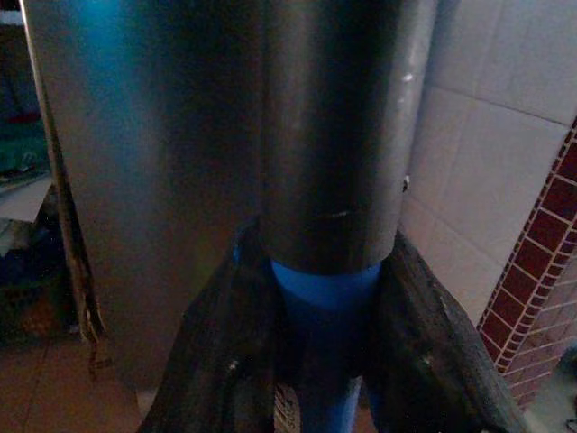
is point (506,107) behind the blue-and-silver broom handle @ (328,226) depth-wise yes
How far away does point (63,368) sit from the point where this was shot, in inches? Estimated at 34.3 in.
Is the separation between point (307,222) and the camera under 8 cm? yes
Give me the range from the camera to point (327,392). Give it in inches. Point (327,392) sits about 3.1 in away.
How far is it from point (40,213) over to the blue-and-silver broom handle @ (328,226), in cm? Roughly 85.1 cm.
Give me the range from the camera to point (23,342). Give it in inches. Roughly 36.0 in.
